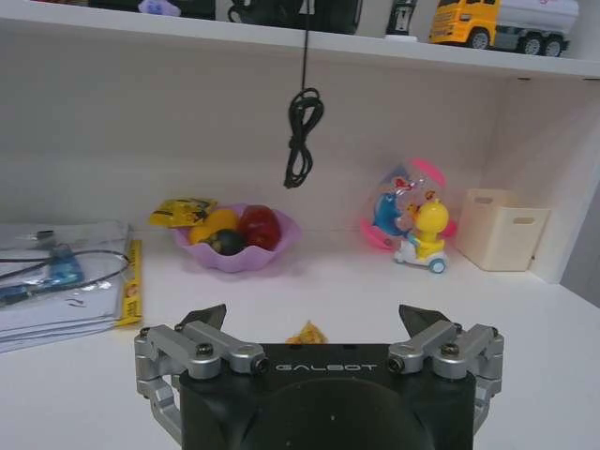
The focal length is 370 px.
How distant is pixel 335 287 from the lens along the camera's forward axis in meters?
0.56

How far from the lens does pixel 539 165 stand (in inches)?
25.24

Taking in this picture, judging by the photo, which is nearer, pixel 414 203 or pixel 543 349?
pixel 543 349

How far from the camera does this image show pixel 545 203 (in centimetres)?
63.0

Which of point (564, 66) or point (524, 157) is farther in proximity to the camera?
point (524, 157)

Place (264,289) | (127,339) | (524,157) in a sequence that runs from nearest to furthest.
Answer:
(127,339), (264,289), (524,157)

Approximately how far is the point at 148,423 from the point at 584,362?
0.49m

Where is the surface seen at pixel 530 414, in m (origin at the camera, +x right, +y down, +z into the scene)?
(0.233, 0.184, 0.356)

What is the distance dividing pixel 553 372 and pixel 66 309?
22.64 inches

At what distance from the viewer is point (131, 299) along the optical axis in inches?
18.59

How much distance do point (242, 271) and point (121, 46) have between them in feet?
1.32

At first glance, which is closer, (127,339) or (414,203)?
(127,339)

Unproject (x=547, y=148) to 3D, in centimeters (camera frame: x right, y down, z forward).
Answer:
(44.0, -13.9, 62.5)

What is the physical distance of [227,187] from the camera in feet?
2.25

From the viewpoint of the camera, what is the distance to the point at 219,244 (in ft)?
1.80

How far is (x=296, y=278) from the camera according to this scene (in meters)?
0.57

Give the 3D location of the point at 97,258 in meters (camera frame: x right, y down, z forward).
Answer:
(-0.286, 0.043, 0.526)

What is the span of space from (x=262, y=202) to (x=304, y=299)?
0.850 ft

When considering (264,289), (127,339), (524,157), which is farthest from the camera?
(524,157)

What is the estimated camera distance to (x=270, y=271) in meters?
0.58

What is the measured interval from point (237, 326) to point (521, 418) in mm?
314

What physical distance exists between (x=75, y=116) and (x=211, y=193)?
25.4cm

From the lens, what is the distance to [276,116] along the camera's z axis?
0.65m
